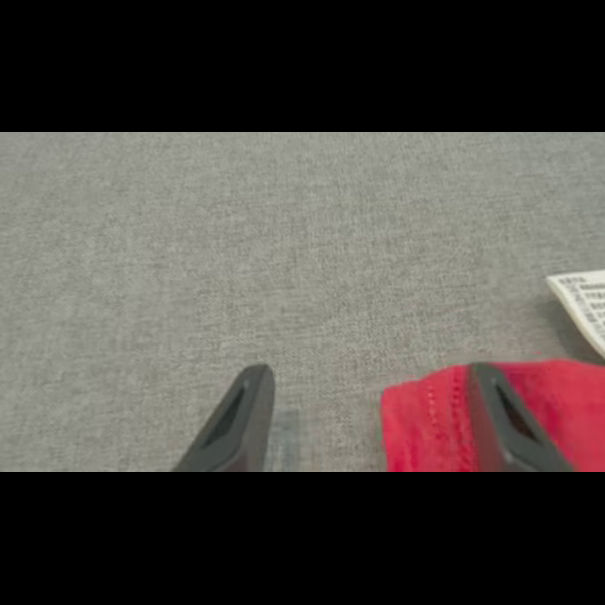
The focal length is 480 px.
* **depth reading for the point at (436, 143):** 18.2 centimetres
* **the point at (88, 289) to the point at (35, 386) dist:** 3.4 centimetres
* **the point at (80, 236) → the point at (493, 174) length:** 14.3 centimetres
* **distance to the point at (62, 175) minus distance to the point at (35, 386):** 6.4 centimetres
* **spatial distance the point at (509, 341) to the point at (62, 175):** 17.8 centimetres
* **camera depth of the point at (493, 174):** 16.5 centimetres
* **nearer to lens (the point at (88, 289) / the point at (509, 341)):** the point at (509, 341)
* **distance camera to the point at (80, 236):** 18.0 centimetres
